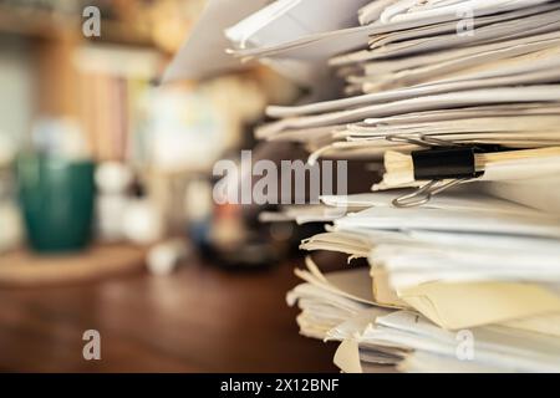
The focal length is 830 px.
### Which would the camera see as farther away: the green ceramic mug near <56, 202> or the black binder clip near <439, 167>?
The green ceramic mug.

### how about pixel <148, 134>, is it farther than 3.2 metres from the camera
No.

